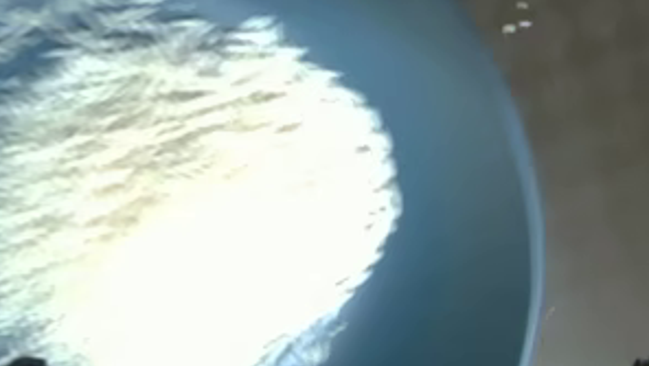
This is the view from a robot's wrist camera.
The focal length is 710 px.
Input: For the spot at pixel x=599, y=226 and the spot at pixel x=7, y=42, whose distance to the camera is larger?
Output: The spot at pixel x=599, y=226
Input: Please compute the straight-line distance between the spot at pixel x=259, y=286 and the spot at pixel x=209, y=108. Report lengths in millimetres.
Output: 54 millimeters
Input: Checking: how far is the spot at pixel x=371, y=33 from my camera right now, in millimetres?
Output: 194 millimeters
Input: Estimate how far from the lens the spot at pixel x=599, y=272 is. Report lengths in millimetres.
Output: 227 millimeters
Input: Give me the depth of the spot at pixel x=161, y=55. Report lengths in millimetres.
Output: 187 millimeters
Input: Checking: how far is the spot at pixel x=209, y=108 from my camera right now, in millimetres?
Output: 192 millimeters
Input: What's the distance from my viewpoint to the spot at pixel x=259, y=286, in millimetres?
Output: 208 millimeters
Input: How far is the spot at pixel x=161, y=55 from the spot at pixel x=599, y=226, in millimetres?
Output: 142 millimeters
